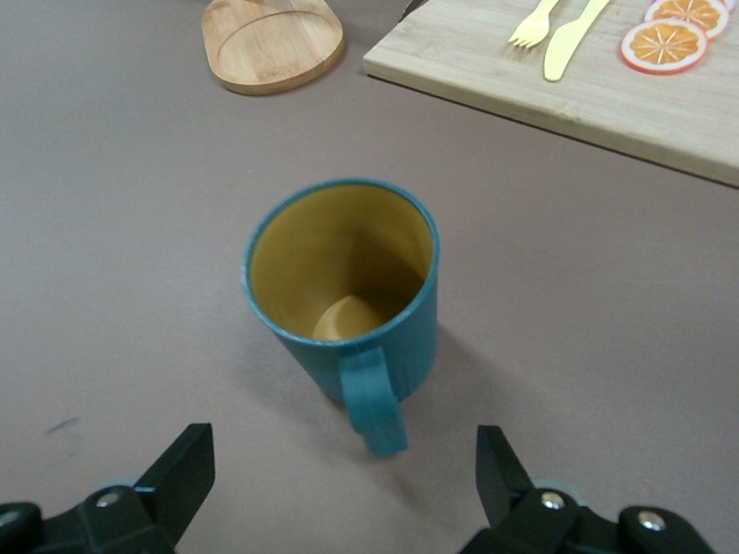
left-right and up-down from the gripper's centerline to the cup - Left by 0.3 inches and up by 2.4 inches
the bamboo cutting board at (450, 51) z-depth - 15.1 inches
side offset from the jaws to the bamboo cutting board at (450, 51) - Right by 3.0 inches
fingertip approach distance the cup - 3.8 inches
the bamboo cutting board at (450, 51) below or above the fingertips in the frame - Above
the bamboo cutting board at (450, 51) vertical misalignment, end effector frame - Up by 9.5 inches
